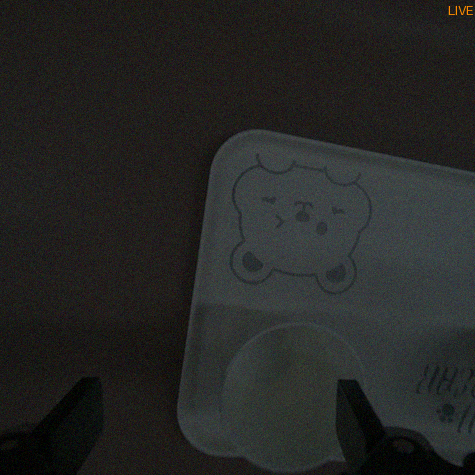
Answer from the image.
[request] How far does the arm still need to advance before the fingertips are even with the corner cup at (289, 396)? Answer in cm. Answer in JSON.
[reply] {"estimate_cm": 10.8}
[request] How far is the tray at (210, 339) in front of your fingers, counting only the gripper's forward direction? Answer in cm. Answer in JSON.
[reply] {"estimate_cm": 10.5}
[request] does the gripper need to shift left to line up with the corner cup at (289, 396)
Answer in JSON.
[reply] {"estimate": false}
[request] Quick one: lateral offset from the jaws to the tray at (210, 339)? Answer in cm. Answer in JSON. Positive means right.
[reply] {"right_cm": -1.3}
